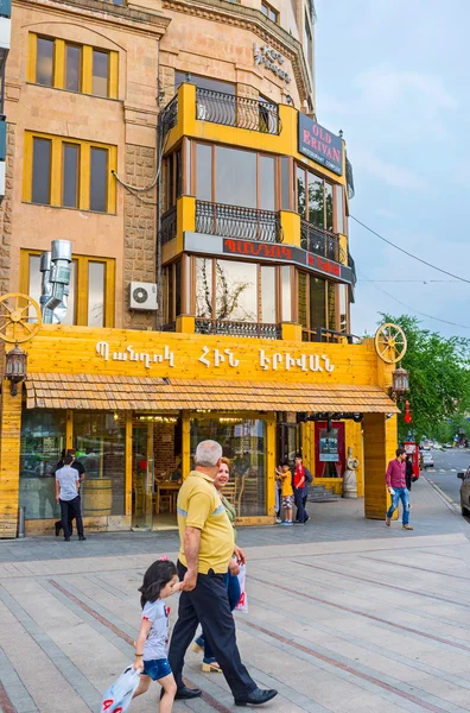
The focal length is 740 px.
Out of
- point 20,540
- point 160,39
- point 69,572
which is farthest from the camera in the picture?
point 160,39

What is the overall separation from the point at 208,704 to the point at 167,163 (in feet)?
60.8

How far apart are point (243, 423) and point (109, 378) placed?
141 inches

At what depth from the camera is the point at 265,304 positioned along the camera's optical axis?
2155cm

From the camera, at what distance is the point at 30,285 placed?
20281 millimetres

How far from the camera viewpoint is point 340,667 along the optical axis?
6.29 m

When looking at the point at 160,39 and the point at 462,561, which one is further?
the point at 160,39

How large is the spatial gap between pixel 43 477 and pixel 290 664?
1032cm

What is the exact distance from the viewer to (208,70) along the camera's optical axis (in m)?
23.5

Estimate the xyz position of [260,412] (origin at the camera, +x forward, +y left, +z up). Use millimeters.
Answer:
(17781, -617, -1362)

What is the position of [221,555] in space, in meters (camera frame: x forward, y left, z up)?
(5.42, 0.10, -1.46)

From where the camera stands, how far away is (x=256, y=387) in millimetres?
17281

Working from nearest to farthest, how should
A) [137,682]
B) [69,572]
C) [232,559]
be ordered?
[137,682] → [232,559] → [69,572]

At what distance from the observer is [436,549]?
13250 mm

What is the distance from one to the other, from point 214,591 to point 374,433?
1392 cm

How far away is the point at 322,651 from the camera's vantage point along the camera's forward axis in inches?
266

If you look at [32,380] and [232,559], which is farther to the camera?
[32,380]

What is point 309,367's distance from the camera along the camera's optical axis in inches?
721

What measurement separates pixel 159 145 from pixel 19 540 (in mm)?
12409

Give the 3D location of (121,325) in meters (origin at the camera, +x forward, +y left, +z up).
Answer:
(21.09, 3.25, 0.90)

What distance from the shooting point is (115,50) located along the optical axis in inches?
862

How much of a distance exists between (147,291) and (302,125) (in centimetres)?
690

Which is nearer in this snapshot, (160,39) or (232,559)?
(232,559)
